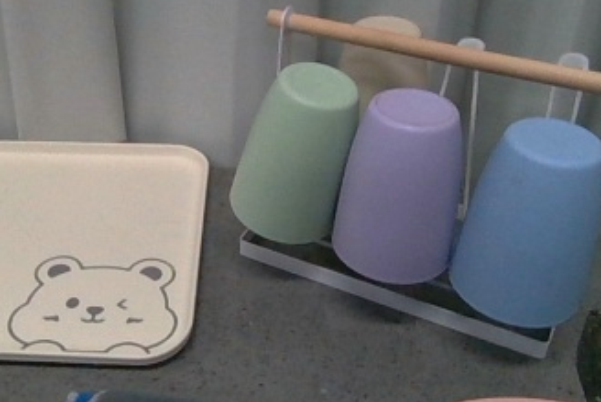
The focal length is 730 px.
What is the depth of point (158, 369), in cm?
47.1
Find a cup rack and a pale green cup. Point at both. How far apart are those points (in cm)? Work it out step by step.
Cup rack: pixel (433, 301), depth ≈ 49.8 cm
Pale green cup: pixel (299, 142), depth ≈ 46.5 cm
Gap in the image plane ≈ 14.4 cm
Depth gap = 49.8 − 46.5 = 3.3 cm
Total distance = √(gap in the image plane² + depth gap²) = √(14.4² + 3.3²) = 14.8 cm
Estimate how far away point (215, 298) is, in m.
0.53
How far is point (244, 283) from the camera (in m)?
0.54
